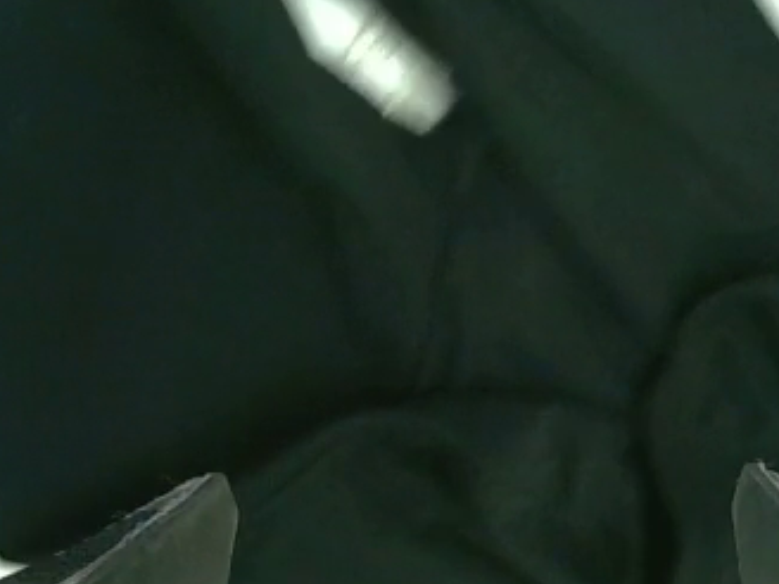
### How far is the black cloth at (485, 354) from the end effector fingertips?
0.20 m.

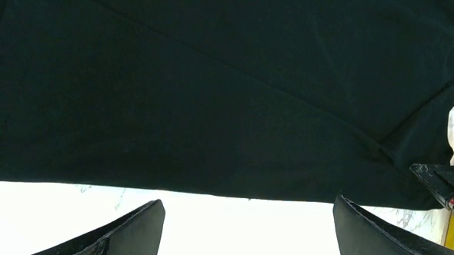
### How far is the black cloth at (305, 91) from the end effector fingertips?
0.25 m.

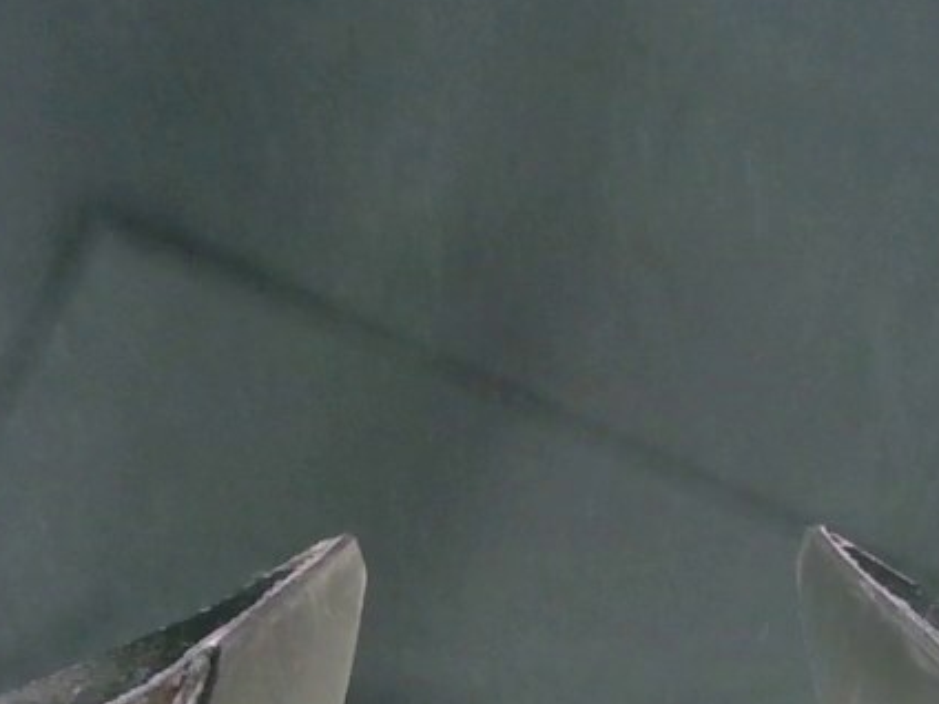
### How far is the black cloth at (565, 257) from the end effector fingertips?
0.15 m.

